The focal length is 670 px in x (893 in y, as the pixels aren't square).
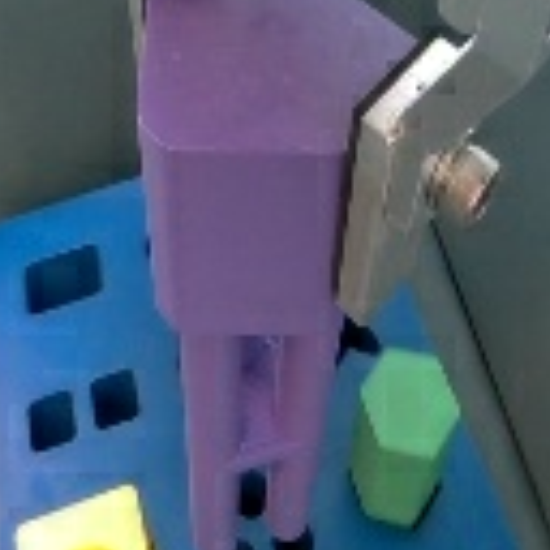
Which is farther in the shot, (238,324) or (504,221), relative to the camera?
(504,221)

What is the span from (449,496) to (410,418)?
5.8 centimetres

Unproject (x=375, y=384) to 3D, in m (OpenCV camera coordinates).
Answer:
(0.042, 0.035, 0.286)

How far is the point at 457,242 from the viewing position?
0.438 meters

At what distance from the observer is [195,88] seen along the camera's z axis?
0.124 meters

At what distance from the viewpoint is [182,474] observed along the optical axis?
320mm

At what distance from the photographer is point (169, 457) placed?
0.324 m

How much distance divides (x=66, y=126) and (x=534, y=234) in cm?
28.4

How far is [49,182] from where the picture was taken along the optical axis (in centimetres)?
42.5

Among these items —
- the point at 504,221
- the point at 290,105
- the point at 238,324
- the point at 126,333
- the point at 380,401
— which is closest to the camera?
the point at 290,105

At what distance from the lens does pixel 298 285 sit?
0.139m

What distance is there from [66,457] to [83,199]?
0.430ft

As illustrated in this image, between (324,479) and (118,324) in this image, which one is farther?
(118,324)

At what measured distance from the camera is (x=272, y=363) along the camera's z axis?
8.03 inches

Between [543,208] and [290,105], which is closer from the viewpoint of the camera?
[290,105]

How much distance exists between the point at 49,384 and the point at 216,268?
0.773 ft

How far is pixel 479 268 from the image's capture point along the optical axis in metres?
0.421

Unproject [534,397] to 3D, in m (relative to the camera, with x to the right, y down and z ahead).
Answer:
(0.143, 0.051, 0.376)

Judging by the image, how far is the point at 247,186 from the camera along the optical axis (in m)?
0.122

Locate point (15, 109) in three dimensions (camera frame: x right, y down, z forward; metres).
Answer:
(-0.156, -0.074, 0.394)

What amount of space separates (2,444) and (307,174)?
260 millimetres

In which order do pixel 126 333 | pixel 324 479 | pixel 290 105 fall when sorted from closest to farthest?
pixel 290 105 → pixel 324 479 → pixel 126 333

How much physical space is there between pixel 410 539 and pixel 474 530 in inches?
1.17
